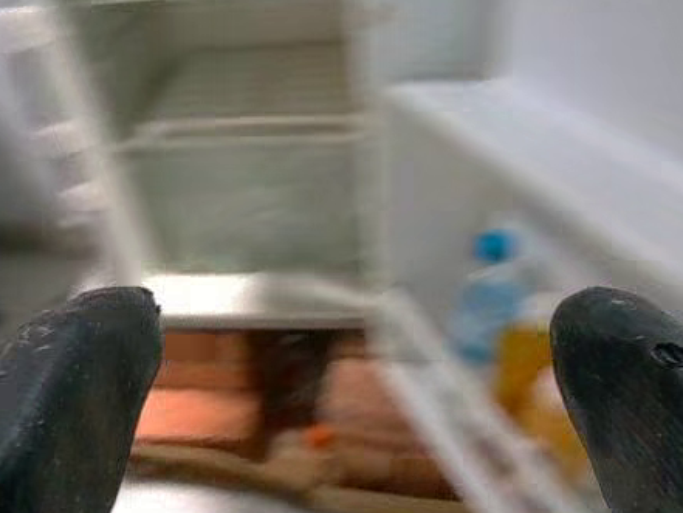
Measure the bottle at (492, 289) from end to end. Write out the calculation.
Actual size ≈ 11.5 cm
Opposite edges: (470, 363), (510, 234)
Size in pixels = √((510 − 470)² + (363 − 234)²) = 135 px
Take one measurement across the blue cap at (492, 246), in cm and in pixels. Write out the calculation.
Actual size ≈ 3.2 cm
Opposite edges: (473, 246), (514, 246)
Size in pixels = 514 − 473 = 41 px
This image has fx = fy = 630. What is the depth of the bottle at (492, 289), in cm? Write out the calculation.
Distance from the camera = focal length × actual size ÷ size in pixels = 630 × 11.5 ÷ 135 = 53.7 cm
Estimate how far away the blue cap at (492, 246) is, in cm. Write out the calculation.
Distance from the camera = focal length × actual size ÷ size in pixels = 630 × 3.2 ÷ 41 = 49.2 cm
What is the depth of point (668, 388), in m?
0.07
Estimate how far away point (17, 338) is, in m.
0.08
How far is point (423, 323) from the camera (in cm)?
58.4
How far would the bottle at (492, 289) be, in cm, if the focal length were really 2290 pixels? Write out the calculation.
Distance from the camera = focal length × actual size ÷ size in pixels = 2290 × 11.5 ÷ 135 = 195.1 cm
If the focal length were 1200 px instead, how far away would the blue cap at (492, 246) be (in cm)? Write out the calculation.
Distance from the camera = focal length × actual size ÷ size in pixels = 1200 × 3.2 ÷ 41 = 93.7 cm
